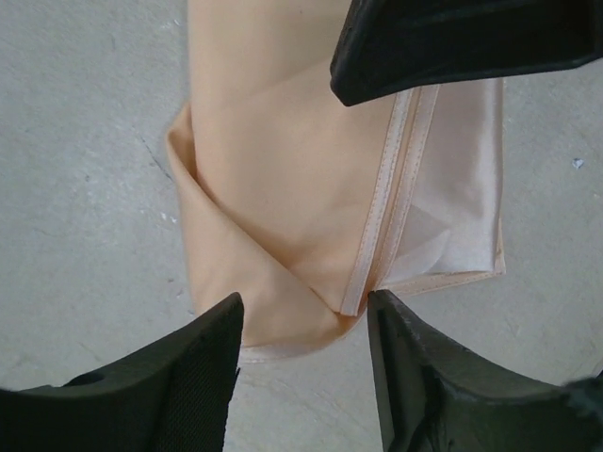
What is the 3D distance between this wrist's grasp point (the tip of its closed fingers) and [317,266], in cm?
4.6

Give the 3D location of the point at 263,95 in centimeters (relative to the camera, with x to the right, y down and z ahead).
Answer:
(-1.6, -5.6, 17.7)

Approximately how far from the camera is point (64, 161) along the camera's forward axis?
197 millimetres

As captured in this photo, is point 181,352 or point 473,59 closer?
point 181,352

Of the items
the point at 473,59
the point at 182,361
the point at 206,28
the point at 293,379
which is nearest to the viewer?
the point at 182,361

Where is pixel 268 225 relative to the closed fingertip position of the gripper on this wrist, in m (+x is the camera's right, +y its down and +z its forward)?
(-0.019, -0.027, 0.036)

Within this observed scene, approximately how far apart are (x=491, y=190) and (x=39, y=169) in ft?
0.709

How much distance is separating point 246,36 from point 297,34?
0.021 m

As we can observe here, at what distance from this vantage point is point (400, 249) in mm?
202

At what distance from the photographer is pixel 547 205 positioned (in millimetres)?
202

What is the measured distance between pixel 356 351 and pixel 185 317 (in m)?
0.094

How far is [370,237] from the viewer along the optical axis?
194 millimetres

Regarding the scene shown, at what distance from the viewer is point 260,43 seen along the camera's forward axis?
0.565ft

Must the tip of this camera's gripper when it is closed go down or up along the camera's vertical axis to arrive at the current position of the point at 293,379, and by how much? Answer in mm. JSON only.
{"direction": "down", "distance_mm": 60}

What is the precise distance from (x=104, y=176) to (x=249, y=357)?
0.358 ft

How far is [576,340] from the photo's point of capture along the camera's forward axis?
0.222 meters

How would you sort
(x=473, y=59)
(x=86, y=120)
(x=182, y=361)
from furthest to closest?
(x=86, y=120) → (x=473, y=59) → (x=182, y=361)

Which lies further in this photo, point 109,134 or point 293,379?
point 293,379

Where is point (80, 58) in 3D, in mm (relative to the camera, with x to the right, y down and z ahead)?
(-97, -73, 185)

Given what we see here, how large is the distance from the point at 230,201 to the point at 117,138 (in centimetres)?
6.4

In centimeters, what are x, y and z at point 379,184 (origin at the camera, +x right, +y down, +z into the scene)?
(3.7, -2.0, 19.1)

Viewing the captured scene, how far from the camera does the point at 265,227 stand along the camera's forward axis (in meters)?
0.184

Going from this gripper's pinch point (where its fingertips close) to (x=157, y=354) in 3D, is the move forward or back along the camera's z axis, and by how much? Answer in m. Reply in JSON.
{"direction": "back", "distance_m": 0.057}

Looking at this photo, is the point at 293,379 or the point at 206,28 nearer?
the point at 206,28

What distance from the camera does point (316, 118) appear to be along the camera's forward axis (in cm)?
18.2

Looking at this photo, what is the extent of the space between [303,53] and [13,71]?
0.418ft

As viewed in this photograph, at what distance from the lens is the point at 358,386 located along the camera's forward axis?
0.229 meters
